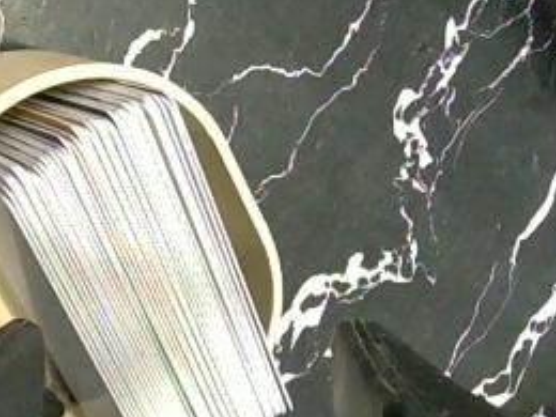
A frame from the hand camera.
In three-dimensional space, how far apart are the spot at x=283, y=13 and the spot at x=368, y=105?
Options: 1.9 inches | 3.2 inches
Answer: 1.9 inches
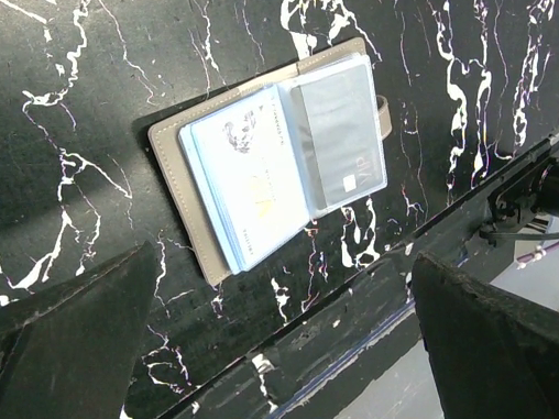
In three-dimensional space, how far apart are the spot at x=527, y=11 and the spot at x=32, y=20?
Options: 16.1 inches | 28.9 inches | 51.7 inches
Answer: 16.1 inches
